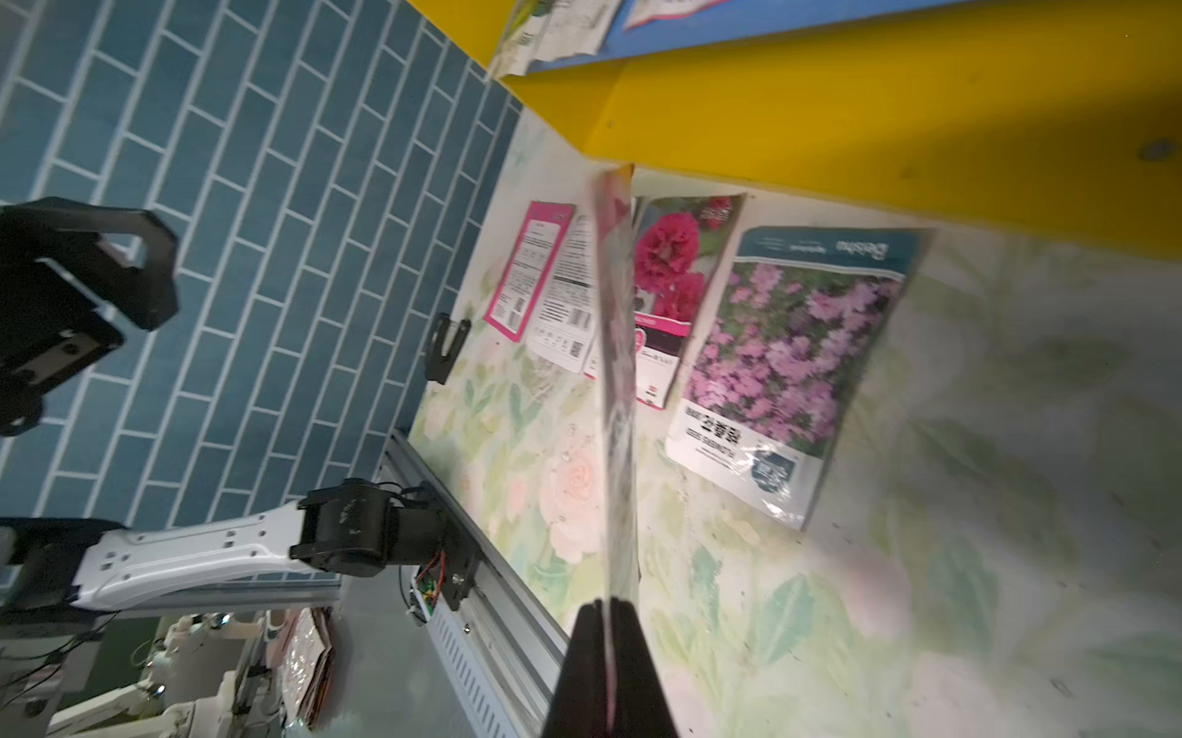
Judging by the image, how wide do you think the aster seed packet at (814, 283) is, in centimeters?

The breadth of the aster seed packet at (814, 283) is about 10.4 cm.

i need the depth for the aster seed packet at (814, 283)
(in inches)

The depth of the aster seed packet at (814, 283) is 10.6 in.

